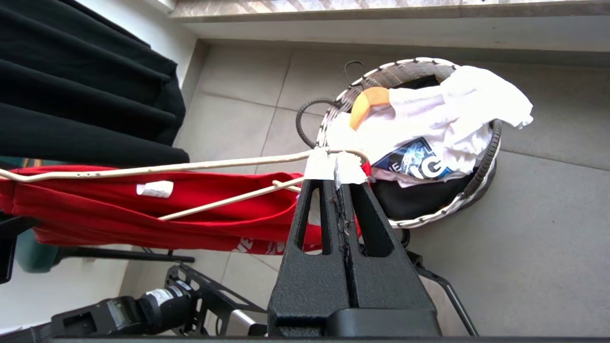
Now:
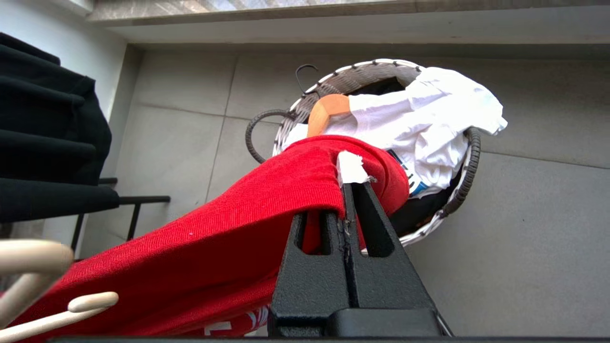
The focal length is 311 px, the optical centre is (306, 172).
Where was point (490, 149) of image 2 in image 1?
[525, 151]
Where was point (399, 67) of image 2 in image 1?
[437, 65]
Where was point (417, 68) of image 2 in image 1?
[453, 67]
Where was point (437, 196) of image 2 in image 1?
[461, 180]
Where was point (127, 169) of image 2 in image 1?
[186, 149]
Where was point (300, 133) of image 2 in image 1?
[343, 121]
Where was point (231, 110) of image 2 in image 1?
[282, 101]
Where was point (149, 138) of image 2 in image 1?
[208, 123]
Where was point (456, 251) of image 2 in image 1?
[482, 246]
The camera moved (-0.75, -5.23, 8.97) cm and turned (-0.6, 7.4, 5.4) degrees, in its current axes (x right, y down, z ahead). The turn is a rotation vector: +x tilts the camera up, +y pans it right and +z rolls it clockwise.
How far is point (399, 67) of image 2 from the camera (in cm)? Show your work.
Same point in image 1: (437, 65)
Lens distortion: small
Corrected for the turn = (437, 65) rotated by (0.6, -7.4, -5.4) degrees = (382, 56)
Shift in x = 382 − 399 = -17 px
Pixels from centre = 382 − 306 = 76 px
Depth = (focal length × move right − pixels from centre × move ahead) / shift = (311 × (-0.75) − 76 × 8.97) / (-17) = (-233.25 − 681.72) / (-17) = -914.97 / (-17) = 53.8 cm
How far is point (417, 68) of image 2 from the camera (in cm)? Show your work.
Same point in image 1: (453, 67)
Lens distortion: small
Corrected for the turn = (453, 67) rotated by (0.6, -7.4, -5.4) degrees = (397, 58)
Shift in x = 397 − 417 = -20 px
Pixels from centre = 397 − 306 = 91 px
Depth = (focal length × move right − pixels from centre × move ahead) / shift = (311 × (-0.75) − 91 × 8.97) / (-20) = (-233.25 − 816.27) / (-20) = -1049.52 / (-20) = 52.5 cm
